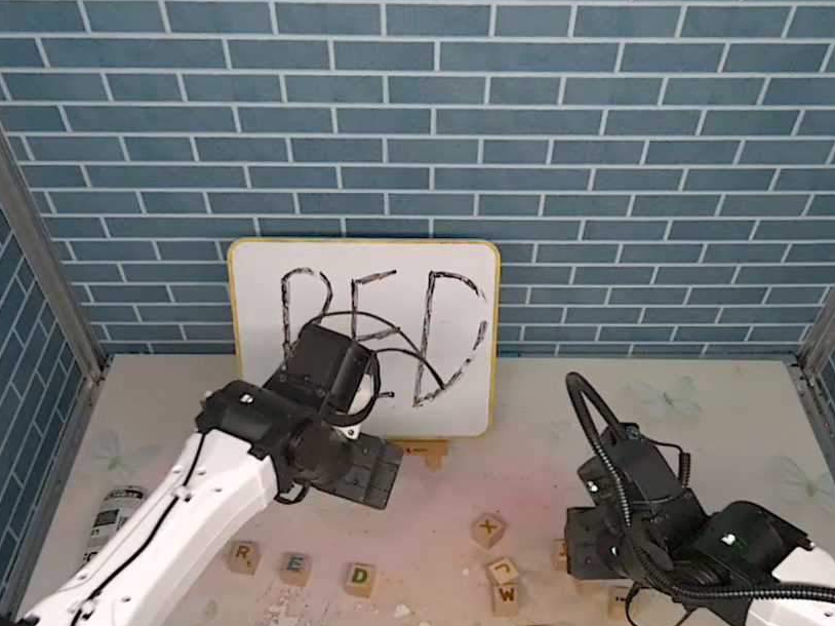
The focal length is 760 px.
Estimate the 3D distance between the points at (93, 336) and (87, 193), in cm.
27.2
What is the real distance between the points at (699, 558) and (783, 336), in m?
0.85
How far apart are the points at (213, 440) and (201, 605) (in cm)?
48.7
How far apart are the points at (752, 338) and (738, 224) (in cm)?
24.8
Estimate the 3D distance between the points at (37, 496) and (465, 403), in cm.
64.6
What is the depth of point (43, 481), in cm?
113.3
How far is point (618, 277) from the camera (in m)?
1.15
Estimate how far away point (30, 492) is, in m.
1.09
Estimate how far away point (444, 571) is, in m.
0.99
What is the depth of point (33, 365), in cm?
110.6
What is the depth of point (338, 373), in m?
0.64
